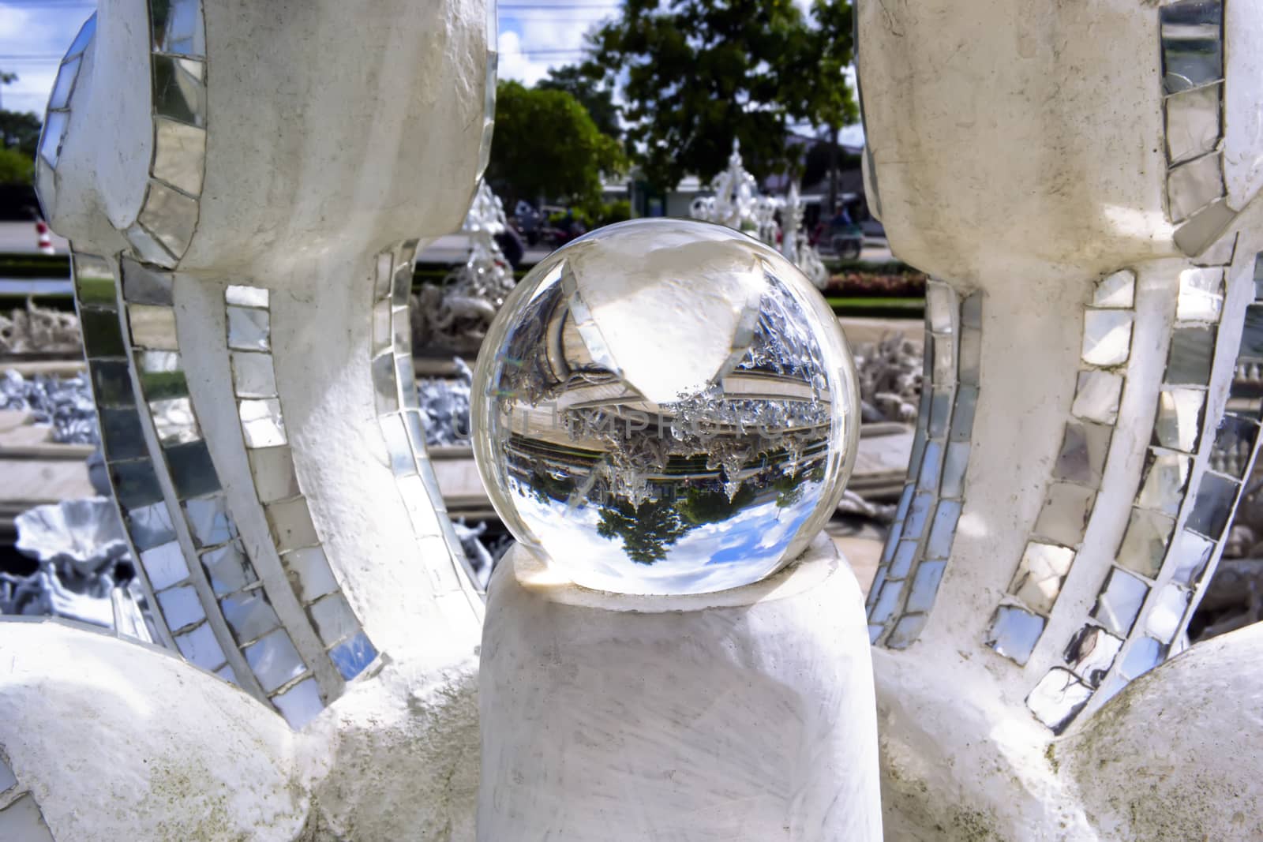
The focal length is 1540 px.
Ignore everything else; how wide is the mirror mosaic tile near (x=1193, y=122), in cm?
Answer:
About 2.2 cm.
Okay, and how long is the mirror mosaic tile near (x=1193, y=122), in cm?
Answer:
I make the mirror mosaic tile near (x=1193, y=122) about 3.2 cm.
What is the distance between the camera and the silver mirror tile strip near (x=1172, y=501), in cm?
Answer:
67.3 cm from the camera.
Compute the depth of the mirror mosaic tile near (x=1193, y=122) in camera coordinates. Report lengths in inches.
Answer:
Approximately 23.1 in.
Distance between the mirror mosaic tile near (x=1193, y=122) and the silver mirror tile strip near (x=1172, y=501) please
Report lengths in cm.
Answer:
roughly 17.3 cm
